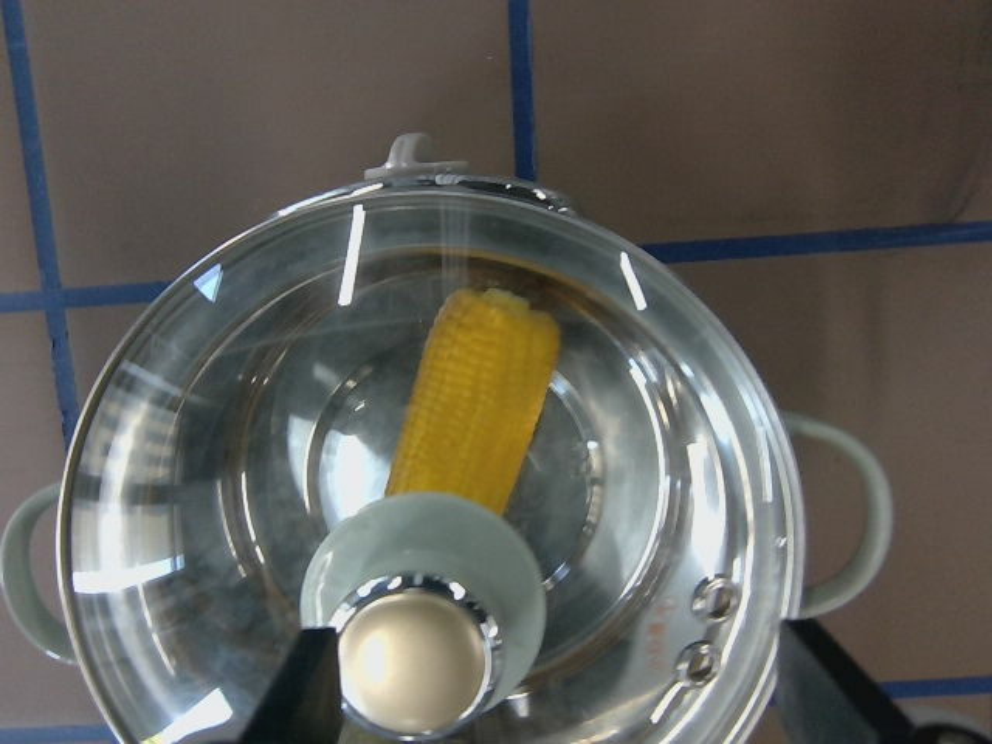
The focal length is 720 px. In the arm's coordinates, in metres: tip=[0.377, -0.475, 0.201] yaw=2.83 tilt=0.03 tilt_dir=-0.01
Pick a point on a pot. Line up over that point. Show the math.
Pot: pixel (242, 419)
Going straight down, the gripper lands at: (547, 565)
Error right in the image: about -0.117 m
Error up in the image: about 0.030 m
Image right, in the arm's axes = (cos(yaw), sin(yaw)) = (cos(2.83), sin(2.83)) = (-0.952, 0.307)
Image up, in the arm's axes = (-sin(yaw), cos(yaw)) = (-0.307, -0.952)
Move = error right * image right + error up * image up = -0.117 * (-0.952, 0.307) + 0.030 * (-0.307, -0.952) = (0.102, -0.064) m
Goal = tip + move = (0.377, -0.475) + (0.102, -0.064) = (0.479, -0.539) m
Distance to move = sqrt(0.102^2 + (-0.064)^2) = 0.120 m
Lined up before moving (within 0.02 m)? 0.120 >= 0.02, so no
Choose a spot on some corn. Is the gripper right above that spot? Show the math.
Corn: pixel (490, 352)
Going straight down, the gripper lands at: (547, 565)
Error right in the image: about -0.018 m
Error up in the image: about 0.055 m
Image right, in the arm's axes = (cos(yaw), sin(yaw)) = (cos(2.83), sin(2.83)) = (-0.952, 0.307)
Image up, in the arm's axes = (-sin(yaw), cos(yaw)) = (-0.307, -0.952)
Move = error right * image right + error up * image up = -0.018 * (-0.952, 0.307) + 0.055 * (-0.307, -0.952) = (0.000, -0.058) m
Goal = tip + move = (0.377, -0.475) + (0.000, -0.058) = (0.377, -0.533) m
Distance to move = sqrt(0.000^2 + (-0.058)^2) = 0.058 m
Lined up (within 0.02 m)? 0.058 >= 0.02, so no
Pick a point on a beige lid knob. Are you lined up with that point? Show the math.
Beige lid knob: pixel (411, 650)
Going straight down, the gripper lands at: (547, 565)
Error right in the image: about -0.033 m
Error up in the image: about -0.008 m
Image right, in the arm's axes = (cos(yaw), sin(yaw)) = (cos(2.83), sin(2.83)) = (-0.952, 0.307)
Image up, in the arm's axes = (-sin(yaw), cos(yaw)) = (-0.307, -0.952)
Move = error right * image right + error up * image up = -0.033 * (-0.952, 0.307) + (-0.008) * (-0.307, -0.952) = (0.034, -0.003) m
Goal = tip + move = (0.377, -0.475) + (0.034, -0.003) = (0.411, -0.478) m
Distance to move = sqrt(0.034^2 + (-0.003)^2) = 0.034 m
Lined up (within 0.02 m)? 0.034 >= 0.02, so no
